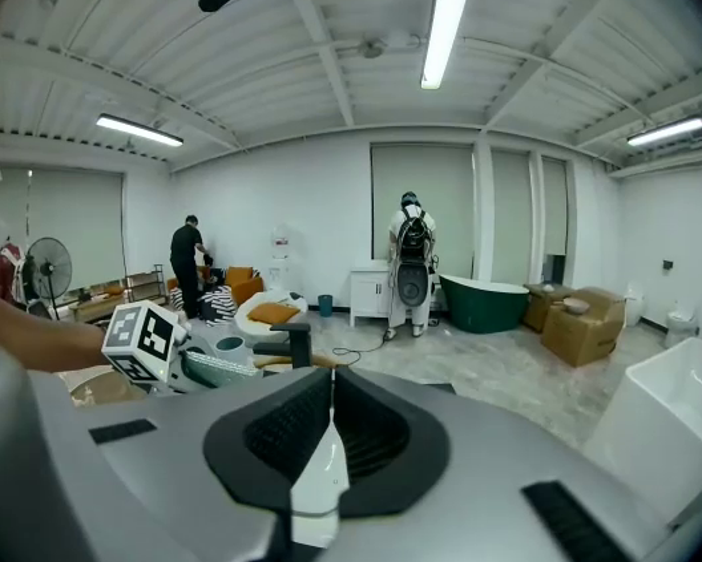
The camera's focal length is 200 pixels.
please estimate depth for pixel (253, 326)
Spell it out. two hundred eleven centimetres
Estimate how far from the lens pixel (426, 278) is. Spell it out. two hundred six centimetres
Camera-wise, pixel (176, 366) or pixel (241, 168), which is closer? pixel (176, 366)
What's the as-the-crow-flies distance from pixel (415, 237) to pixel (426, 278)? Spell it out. forty-four centimetres
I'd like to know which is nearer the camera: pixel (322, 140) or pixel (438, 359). pixel (438, 359)
